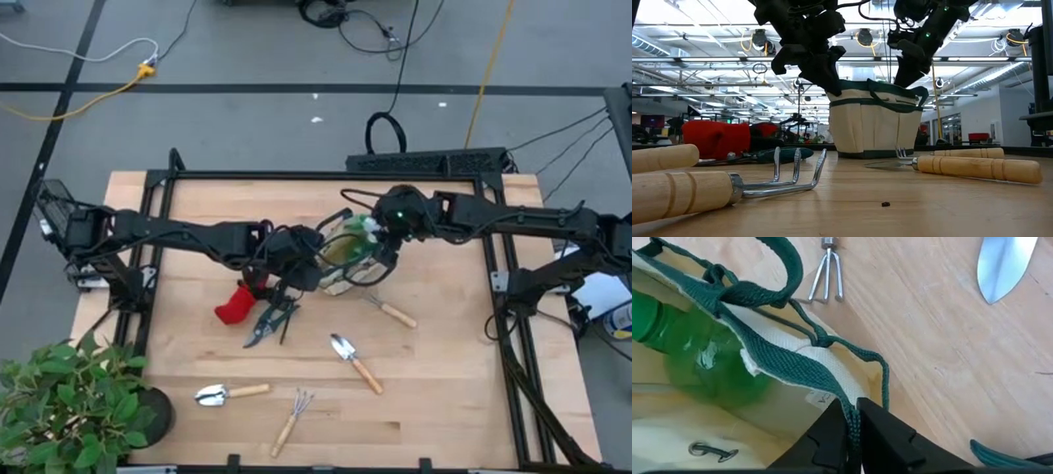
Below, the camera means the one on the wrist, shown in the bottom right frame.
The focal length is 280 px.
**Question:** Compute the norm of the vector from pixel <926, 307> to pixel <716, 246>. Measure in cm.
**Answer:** Approximately 24.4 cm.

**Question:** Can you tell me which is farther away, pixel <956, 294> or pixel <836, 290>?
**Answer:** Pixel <836, 290> is deeper.

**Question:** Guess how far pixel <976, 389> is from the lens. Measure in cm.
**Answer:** Maybe 20.2 cm.

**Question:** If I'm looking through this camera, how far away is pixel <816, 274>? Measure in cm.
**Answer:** The depth is 25.8 cm.

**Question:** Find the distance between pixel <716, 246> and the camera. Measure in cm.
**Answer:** Roughly 31.0 cm from the viewpoint.

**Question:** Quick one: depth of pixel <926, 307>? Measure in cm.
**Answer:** That's 22.3 cm.

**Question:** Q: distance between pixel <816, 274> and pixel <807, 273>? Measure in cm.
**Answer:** About 1.1 cm.

